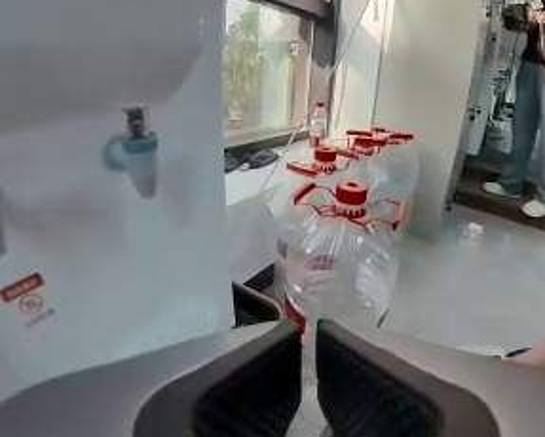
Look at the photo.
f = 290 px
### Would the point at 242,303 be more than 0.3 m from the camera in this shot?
Yes

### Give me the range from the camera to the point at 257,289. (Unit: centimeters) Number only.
99.8

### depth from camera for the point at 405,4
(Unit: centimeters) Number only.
95.2

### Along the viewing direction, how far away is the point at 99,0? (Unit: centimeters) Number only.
13.7

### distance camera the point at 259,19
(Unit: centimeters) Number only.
108.9

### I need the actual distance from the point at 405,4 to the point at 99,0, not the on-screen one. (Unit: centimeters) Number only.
132.4

